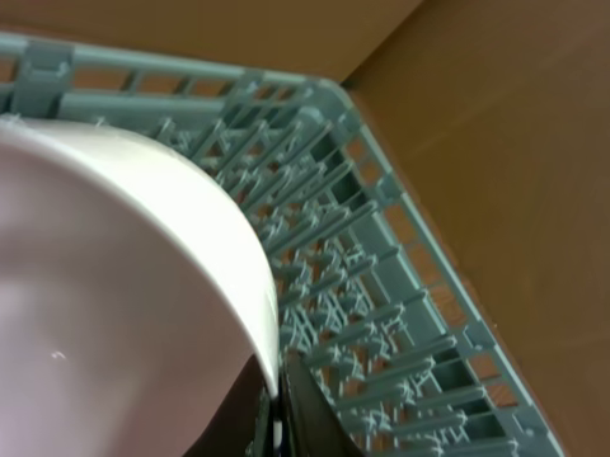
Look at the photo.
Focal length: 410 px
Tell me by how much the grey dish rack at pixel (381, 316) is farther from the camera than the held plate at pixel (62, 305). No need to be exact. Don't use digits.
Thirteen inches

what is distance of the point at (456, 306) to the camera
No need to be exact. Don't use digits.
Eighteen inches

Give the 3D distance separating the held plate at pixel (62, 305) and the point at (42, 72). No need to be exact. Don't use digits.
Nine inches

Need depth of the point at (42, 72) from the camera. No need to be exact. Don't use digits.
Eleven inches

